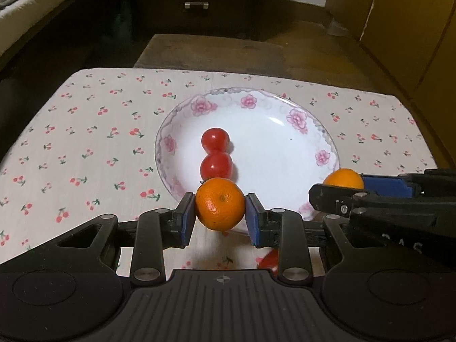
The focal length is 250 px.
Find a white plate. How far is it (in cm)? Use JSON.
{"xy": [301, 179], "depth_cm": 25.5}
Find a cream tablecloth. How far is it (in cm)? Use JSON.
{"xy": [81, 149], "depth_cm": 26.4}
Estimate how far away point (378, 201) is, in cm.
10.9
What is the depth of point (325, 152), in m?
0.259
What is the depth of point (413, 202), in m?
0.090
